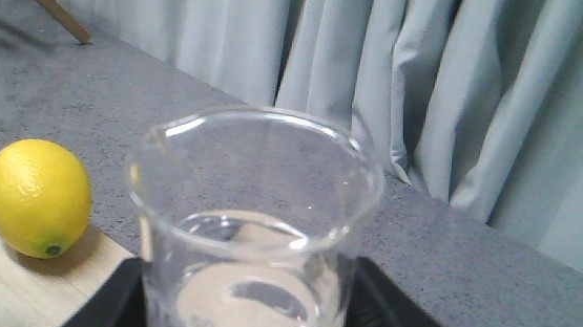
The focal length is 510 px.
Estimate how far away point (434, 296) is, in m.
0.416
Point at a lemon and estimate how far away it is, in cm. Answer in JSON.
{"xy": [35, 182], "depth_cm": 31.5}
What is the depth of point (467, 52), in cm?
48.7
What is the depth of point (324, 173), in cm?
12.1
